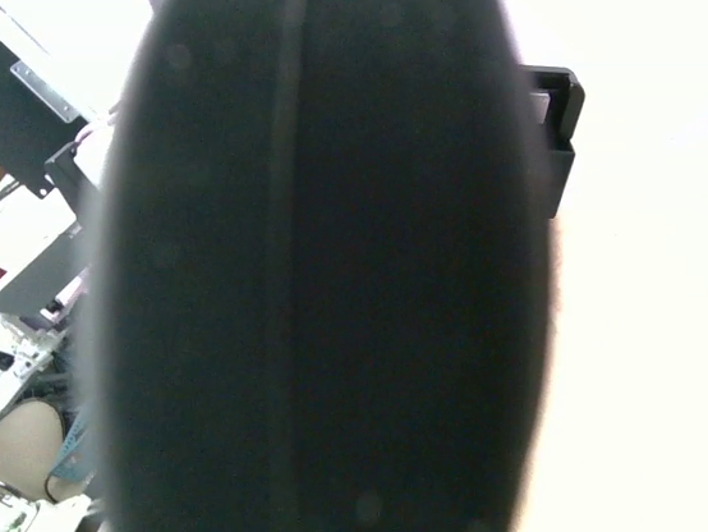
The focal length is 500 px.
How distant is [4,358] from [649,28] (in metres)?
3.54

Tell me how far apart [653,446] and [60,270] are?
0.89m

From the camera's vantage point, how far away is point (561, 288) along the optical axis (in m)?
0.56

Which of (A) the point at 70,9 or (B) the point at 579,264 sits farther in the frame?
(A) the point at 70,9

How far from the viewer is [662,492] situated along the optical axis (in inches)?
14.21

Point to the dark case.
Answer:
(313,269)

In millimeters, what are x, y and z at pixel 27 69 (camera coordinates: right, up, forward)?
(-518, 311, 763)

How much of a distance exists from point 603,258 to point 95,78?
0.71 meters

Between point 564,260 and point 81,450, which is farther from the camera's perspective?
point 81,450

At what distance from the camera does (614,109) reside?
617 millimetres

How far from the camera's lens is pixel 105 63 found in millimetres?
682

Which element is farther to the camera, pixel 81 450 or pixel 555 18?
pixel 81 450

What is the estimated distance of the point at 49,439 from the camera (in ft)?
4.72

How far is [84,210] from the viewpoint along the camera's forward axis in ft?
1.35

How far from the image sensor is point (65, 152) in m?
0.38

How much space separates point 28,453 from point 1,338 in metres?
2.03

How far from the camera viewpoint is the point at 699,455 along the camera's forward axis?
0.36 meters

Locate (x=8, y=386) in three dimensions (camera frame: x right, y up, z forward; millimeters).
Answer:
(-1977, -692, 2793)
